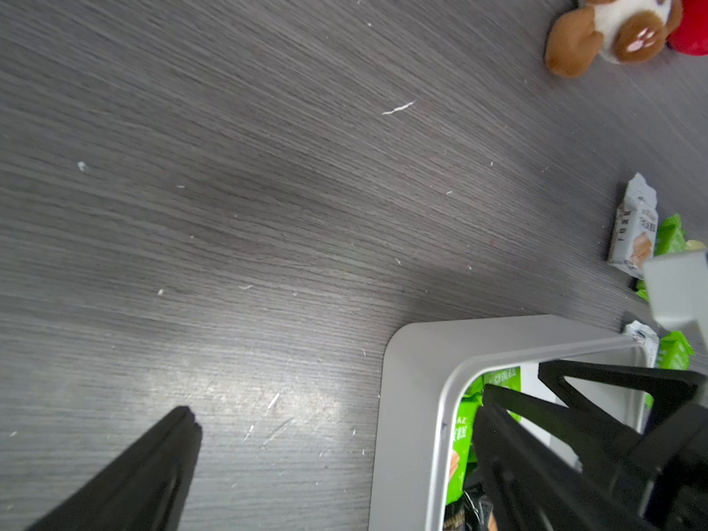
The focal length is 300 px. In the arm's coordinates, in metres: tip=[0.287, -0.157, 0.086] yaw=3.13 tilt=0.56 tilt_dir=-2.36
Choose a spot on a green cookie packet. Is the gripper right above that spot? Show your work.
Green cookie packet: pixel (462, 454)
Spot straight below the gripper: (272, 347)
Offset right in the image ≈ 0.108 m
Offset up in the image ≈ -0.068 m
Image right, in the arm's axes = (cos(yaw), sin(yaw)) = (cos(3.13), sin(3.13)) = (-1.000, 0.012)
Image up, in the arm's axes = (-sin(yaw), cos(yaw)) = (-0.012, -1.000)
Move = offset right × image right + offset up × image up = 0.108 × (-1.000, 0.012) + (-0.068) × (-0.012, -1.000) = (-0.107, 0.069) m
Goal = tip + move = (0.287, -0.157) + (-0.107, 0.069) = (0.180, -0.088) m
Distance to move = √((-0.107)² + 0.069²) = 0.127 m
Lined up (within 0.02 m)? 0.127 ≥ 0.02, so no
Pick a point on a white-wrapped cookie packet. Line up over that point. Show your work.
White-wrapped cookie packet: pixel (636, 222)
Spot straight below the gripper: (272, 347)
Offset right in the image ≈ 0.326 m
Offset up in the image ≈ 0.066 m
Image right, in the arm's axes = (cos(yaw), sin(yaw)) = (cos(3.13), sin(3.13)) = (-1.000, 0.012)
Image up, in the arm's axes = (-sin(yaw), cos(yaw)) = (-0.012, -1.000)
Move = offset right × image right + offset up × image up = 0.326 × (-1.000, 0.012) + 0.066 × (-0.012, -1.000) = (-0.327, -0.062) m
Goal = tip + move = (0.287, -0.157) + (-0.327, -0.062) = (-0.040, -0.219) m
Distance to move = √((-0.327)² + (-0.062)²) = 0.333 m
Lined up before the move (within 0.02 m)? 0.333 ≥ 0.02, so no
